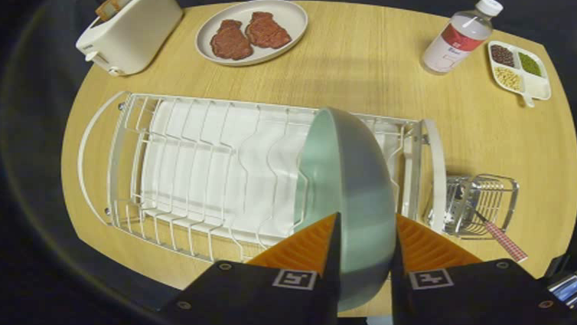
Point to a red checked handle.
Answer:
(504, 241)

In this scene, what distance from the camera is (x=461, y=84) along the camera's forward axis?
9.86 inches

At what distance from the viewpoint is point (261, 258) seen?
4.00 inches

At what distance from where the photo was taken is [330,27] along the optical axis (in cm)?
30.7

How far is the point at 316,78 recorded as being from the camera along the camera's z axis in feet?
0.98

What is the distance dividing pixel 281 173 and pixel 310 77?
5.89 inches

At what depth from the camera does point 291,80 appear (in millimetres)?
306

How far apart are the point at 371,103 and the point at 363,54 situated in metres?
0.09

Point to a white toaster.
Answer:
(129, 33)

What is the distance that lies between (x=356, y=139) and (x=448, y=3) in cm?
43.5

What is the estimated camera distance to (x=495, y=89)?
0.757 feet

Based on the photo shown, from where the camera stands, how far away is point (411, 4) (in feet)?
0.94

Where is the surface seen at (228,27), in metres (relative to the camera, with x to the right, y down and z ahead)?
(-0.126, -0.227, 0.319)

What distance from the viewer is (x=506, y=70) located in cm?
21.5

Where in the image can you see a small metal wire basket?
[482, 201]

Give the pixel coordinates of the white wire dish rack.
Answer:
(199,175)

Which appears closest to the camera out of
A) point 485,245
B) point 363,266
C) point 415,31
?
point 363,266

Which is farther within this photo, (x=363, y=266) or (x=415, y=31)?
(x=415, y=31)

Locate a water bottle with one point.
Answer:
[461,37]

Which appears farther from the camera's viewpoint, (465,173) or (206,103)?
(206,103)

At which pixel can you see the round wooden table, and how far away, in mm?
[359,68], 290 mm

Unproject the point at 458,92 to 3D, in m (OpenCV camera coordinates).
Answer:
(0.280, -0.110, 0.251)

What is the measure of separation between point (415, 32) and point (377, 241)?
1.237 ft
